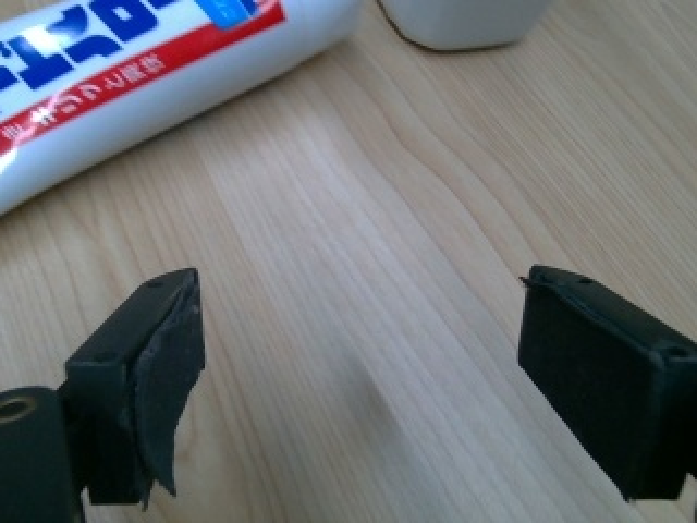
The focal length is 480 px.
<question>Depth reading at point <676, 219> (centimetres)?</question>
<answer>19.4 cm</answer>
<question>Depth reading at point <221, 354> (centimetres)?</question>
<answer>13.0 cm</answer>
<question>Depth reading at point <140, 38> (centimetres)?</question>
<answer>12.7 cm</answer>
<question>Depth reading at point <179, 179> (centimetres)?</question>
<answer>14.7 cm</answer>
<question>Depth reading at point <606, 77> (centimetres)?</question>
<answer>21.8 cm</answer>
